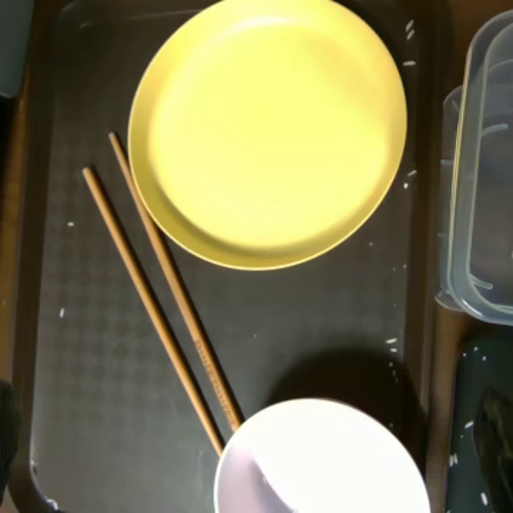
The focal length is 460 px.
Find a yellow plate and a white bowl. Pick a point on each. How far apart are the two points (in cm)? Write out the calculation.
Yellow plate: pixel (268, 128), depth ≈ 31.8 cm
White bowl: pixel (312, 460), depth ≈ 29.9 cm
Difference across the image ≈ 22.2 cm
Depth difference = 31.8 − 29.9 = 1.9 cm
Distance = √(difference across the image² + depth difference²) = √(22.2² + 1.9²) = 22.3 cm
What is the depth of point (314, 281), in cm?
30.7
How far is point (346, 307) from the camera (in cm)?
30.1
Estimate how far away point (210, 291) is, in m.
0.33
